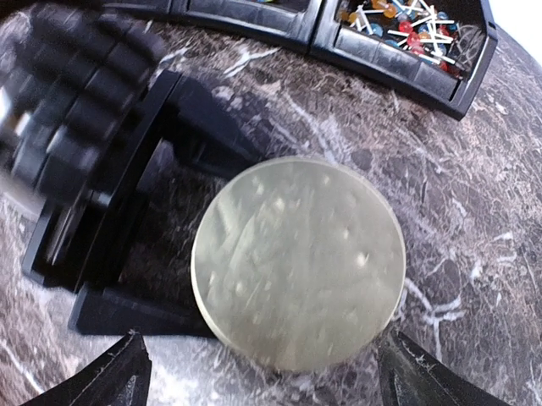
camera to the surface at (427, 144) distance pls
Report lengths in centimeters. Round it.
19
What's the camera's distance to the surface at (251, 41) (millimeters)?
223
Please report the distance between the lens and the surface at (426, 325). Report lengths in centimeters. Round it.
15
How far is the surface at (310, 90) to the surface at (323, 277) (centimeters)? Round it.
15
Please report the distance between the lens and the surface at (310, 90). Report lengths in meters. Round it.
0.20
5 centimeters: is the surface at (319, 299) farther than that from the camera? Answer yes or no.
Yes.
